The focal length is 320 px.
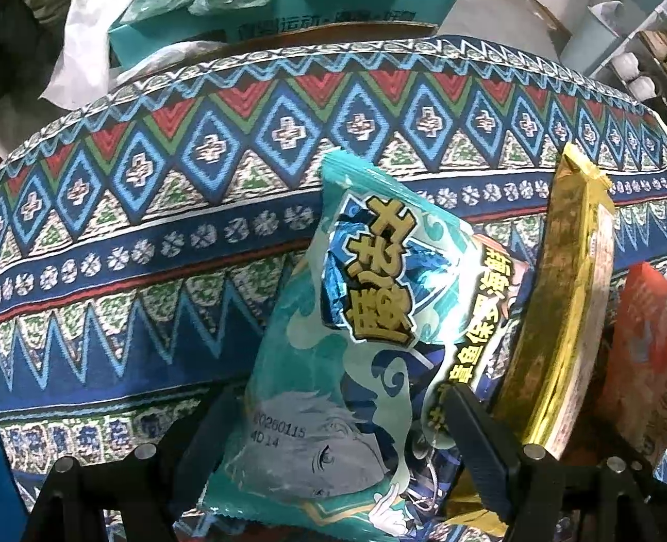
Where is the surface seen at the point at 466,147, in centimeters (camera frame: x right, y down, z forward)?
(6.9, -6.6, 14.8)

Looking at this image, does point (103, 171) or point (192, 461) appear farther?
point (103, 171)

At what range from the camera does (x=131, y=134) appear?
0.12 metres

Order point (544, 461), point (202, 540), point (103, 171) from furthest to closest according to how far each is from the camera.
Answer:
point (103, 171), point (202, 540), point (544, 461)

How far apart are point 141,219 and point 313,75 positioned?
105 mm

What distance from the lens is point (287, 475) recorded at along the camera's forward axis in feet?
0.30

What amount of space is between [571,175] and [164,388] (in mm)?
238

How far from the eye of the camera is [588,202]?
0.398 feet

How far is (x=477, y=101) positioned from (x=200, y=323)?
0.18 meters

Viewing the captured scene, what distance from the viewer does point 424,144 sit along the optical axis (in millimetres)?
145

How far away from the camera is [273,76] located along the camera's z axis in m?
0.13

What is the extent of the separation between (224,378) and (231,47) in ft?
0.90

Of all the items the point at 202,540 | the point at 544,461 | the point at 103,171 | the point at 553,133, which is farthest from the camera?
the point at 553,133

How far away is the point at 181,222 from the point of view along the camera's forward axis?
0.413 feet

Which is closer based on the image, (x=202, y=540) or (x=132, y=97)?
(x=202, y=540)

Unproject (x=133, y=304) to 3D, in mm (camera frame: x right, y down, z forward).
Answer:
(-86, 12, 116)

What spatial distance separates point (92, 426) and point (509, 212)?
0.756 feet

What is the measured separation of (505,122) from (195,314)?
191 millimetres

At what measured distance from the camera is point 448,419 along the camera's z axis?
0.10 meters

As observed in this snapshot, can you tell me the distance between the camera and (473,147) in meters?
0.15

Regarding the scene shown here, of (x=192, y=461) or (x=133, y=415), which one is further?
(x=133, y=415)

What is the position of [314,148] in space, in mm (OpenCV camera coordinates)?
(-9, -56, 137)

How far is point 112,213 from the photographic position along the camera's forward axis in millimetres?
120
